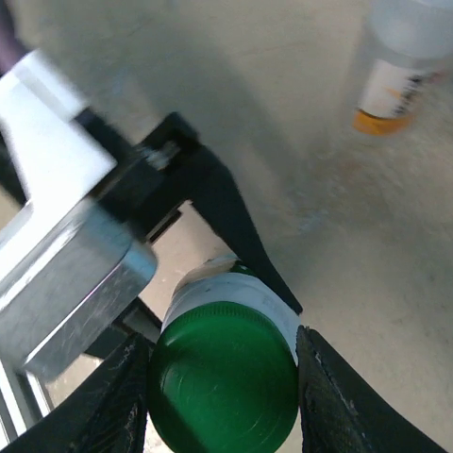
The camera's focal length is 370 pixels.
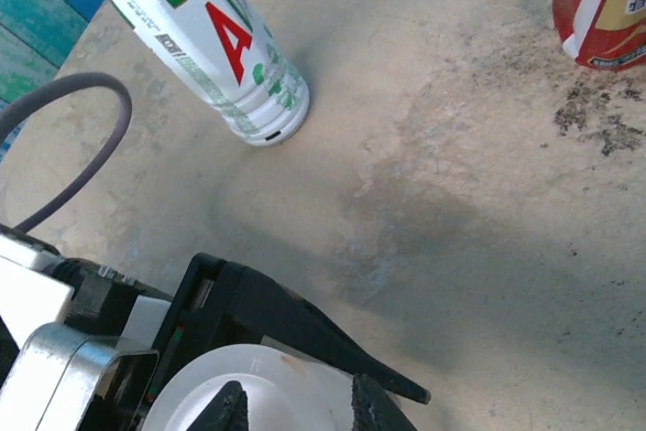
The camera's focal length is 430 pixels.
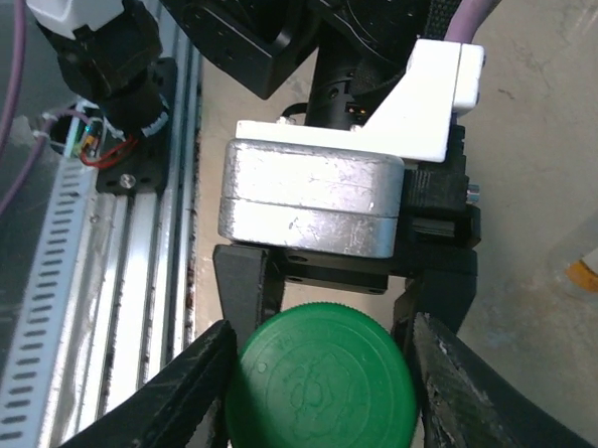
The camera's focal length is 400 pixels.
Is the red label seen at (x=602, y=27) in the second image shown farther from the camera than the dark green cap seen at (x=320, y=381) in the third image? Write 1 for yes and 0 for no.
1

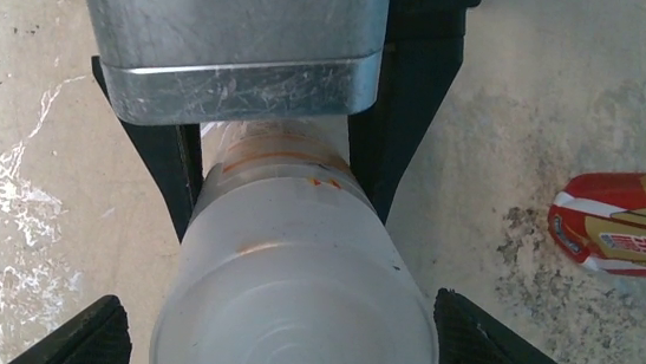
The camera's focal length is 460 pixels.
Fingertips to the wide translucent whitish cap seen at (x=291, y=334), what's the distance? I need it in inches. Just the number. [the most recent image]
0.7

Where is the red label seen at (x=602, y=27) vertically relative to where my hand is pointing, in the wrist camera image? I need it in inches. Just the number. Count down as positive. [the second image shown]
-3.0

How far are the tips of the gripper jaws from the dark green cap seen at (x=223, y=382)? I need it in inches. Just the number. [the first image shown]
0.4

